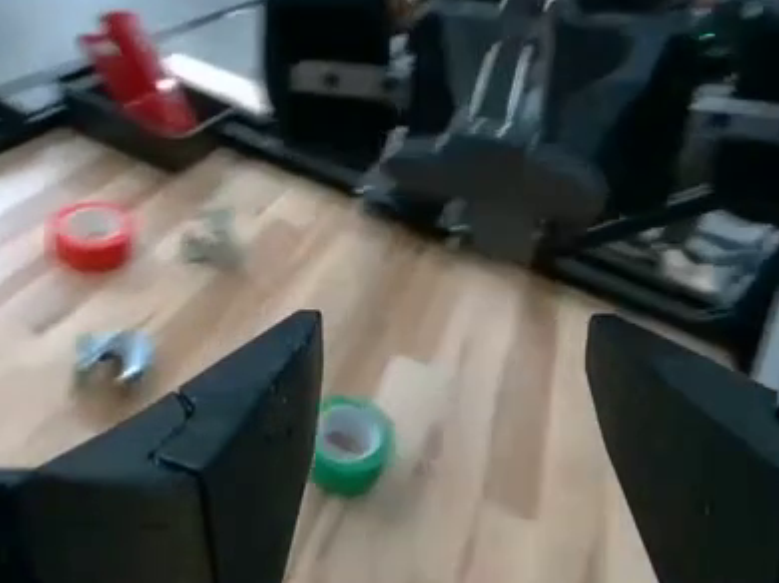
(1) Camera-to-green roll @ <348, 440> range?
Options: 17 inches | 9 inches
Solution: 17 inches
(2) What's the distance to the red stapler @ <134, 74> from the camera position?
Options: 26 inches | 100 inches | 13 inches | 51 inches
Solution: 26 inches
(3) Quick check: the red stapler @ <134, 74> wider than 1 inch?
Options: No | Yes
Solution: Yes
